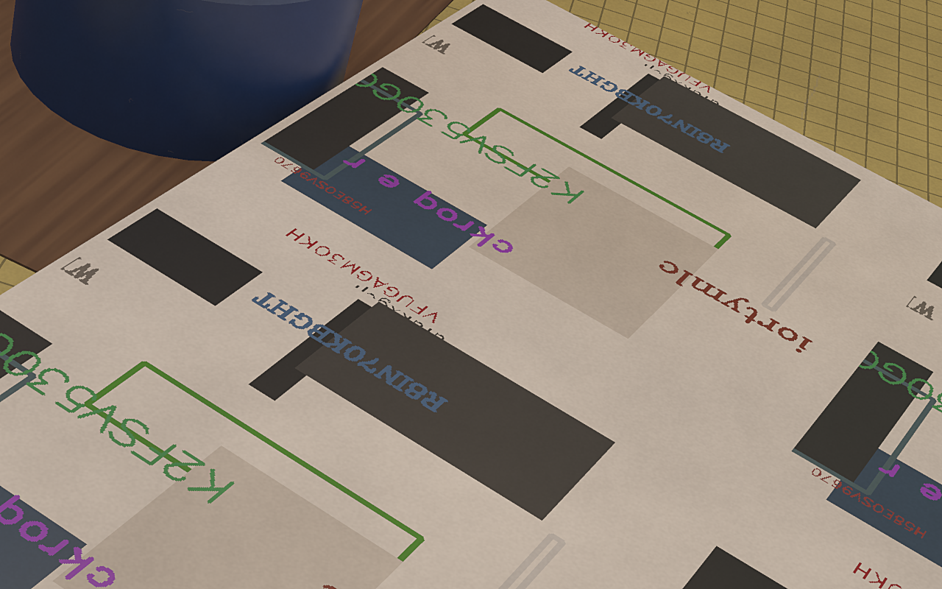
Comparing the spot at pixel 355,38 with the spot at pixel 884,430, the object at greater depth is the spot at pixel 355,38.
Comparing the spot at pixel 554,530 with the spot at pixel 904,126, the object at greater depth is the spot at pixel 904,126.
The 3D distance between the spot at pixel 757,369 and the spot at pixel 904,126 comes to 151 millimetres.
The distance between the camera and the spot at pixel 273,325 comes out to 363 millimetres.
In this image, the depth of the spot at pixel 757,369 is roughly 388 millimetres.
